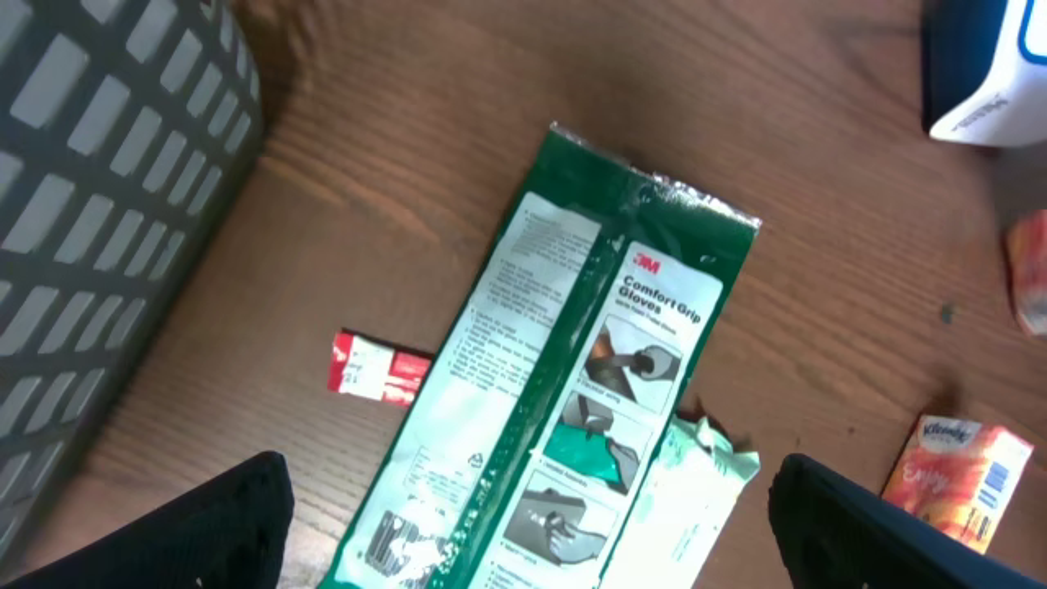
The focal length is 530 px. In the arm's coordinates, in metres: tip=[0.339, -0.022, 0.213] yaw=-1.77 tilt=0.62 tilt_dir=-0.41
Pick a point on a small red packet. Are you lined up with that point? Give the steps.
Small red packet: pixel (380, 370)
Spot straight below the gripper: (471, 411)
Offset right in the picture ≈ -0.052 m
Offset up in the picture ≈ 0.022 m
Picture right, in the arm's axes = (cos(yaw), sin(yaw)) = (cos(-1.77), sin(-1.77)) = (-0.198, -0.980)
Picture up, in the arm's axes = (-sin(yaw), cos(yaw)) = (0.980, -0.198)
Move = offset right × picture right + offset up × picture up = -0.052 × (-0.198, -0.980) + 0.022 × (0.980, -0.198) = (0.032, 0.047) m
Target = tip + move = (0.339, -0.022) + (0.032, 0.047) = (0.371, 0.025) m
Length of the move = √(0.032² + 0.047²) = 0.057 m
Lined up (within 0.02 m)? 0.057 ≥ 0.02, so no
